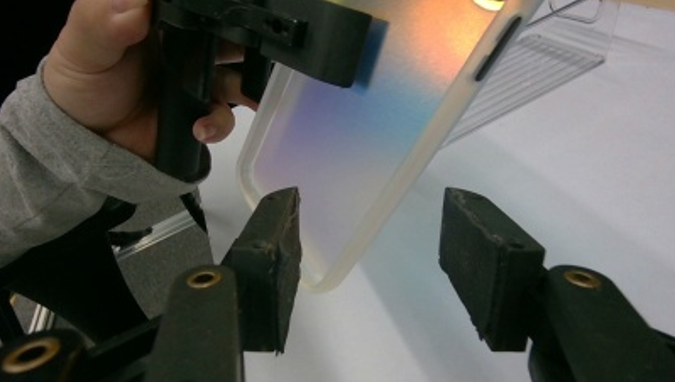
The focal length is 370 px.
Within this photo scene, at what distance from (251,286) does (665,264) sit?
236 millimetres

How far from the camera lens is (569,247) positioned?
0.221m

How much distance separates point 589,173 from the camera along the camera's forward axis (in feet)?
0.837

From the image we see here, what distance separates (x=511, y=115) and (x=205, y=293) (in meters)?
0.320

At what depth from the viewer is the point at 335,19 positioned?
112 millimetres

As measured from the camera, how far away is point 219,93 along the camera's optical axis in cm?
20.8

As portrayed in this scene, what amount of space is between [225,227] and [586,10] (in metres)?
0.452

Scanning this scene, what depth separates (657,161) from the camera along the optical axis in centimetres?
24.6

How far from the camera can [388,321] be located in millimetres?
221

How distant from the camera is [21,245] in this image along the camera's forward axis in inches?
9.80

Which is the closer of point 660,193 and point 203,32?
point 203,32

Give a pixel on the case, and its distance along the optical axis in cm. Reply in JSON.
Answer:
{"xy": [356, 151], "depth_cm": 13.0}

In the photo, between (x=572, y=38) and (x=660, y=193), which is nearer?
(x=660, y=193)

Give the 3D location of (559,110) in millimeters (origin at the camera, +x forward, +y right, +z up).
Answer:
(308, 188, 68)

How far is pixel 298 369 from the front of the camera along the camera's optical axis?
21.7cm

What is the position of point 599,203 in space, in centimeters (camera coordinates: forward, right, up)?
(23.6, 17.1, -0.8)

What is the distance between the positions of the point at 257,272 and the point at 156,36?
0.563ft

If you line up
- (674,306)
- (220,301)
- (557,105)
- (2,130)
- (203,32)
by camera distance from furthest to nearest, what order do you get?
(557,105) → (2,130) → (674,306) → (203,32) → (220,301)
